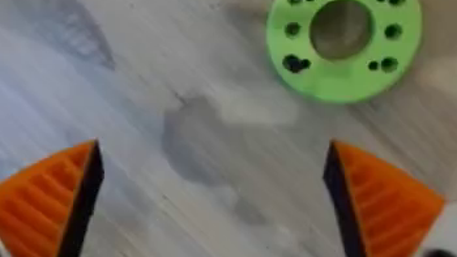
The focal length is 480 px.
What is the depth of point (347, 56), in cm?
29.7
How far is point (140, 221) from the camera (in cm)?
36.3
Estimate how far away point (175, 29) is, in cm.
32.2
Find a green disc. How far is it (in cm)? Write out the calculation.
Pixel: (345, 78)
Endpoints: (267, 28), (421, 28)
Size in the image = 421 - 267 = 154 px
Actual size ≈ 8.8 cm
Depth = focal length × actual size / size in the image = 480 × 8.8 / 154 = 27.4 cm
